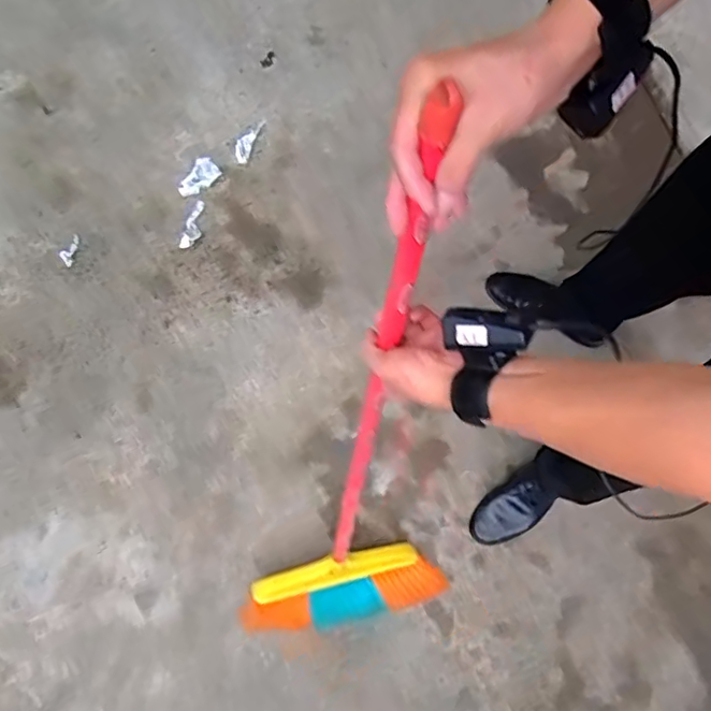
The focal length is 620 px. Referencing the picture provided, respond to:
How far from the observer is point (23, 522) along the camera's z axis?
1244 mm

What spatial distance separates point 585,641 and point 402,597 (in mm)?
362

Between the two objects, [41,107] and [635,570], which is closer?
[635,570]

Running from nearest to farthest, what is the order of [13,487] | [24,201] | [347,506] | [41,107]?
1. [347,506]
2. [13,487]
3. [24,201]
4. [41,107]

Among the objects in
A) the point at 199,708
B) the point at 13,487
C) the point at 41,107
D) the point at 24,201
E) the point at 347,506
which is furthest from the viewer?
the point at 41,107

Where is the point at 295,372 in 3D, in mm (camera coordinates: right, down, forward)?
(-131, 37, 1353)

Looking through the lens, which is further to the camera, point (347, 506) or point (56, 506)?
point (56, 506)

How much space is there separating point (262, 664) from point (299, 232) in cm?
92.1

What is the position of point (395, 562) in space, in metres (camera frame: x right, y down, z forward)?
(0.076, 0.393, 1.171)

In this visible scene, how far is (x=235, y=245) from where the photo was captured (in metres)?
1.44

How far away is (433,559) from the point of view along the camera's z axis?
1239mm

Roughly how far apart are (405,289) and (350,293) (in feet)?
3.00

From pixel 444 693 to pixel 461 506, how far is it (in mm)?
346

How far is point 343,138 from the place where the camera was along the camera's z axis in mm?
1547

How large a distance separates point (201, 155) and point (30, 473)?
2.721ft

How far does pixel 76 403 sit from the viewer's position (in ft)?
4.28

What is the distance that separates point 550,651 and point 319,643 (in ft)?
1.46

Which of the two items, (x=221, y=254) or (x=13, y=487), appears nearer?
(x=13, y=487)

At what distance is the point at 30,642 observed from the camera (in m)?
1.16

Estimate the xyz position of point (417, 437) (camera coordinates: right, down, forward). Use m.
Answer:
(0.130, 0.172, 1.293)

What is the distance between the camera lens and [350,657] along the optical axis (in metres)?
1.18

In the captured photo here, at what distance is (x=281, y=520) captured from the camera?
124.5 centimetres

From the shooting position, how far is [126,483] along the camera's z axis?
1.27 metres
